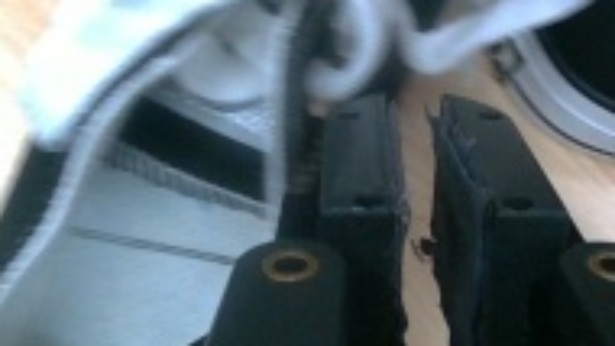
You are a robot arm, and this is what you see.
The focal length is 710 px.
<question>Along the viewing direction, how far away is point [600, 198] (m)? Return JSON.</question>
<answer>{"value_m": 0.187}</answer>
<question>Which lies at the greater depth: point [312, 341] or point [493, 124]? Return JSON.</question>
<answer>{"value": "point [493, 124]"}</answer>
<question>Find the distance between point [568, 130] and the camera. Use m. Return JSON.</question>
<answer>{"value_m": 0.174}</answer>
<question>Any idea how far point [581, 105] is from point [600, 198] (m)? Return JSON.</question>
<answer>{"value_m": 0.037}</answer>
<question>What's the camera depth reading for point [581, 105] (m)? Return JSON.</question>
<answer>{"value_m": 0.162}</answer>
